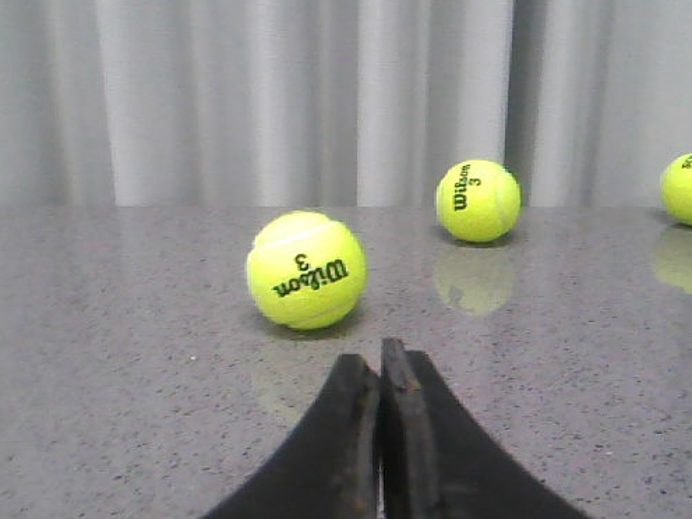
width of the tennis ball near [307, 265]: 7 cm
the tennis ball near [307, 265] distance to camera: 37 cm
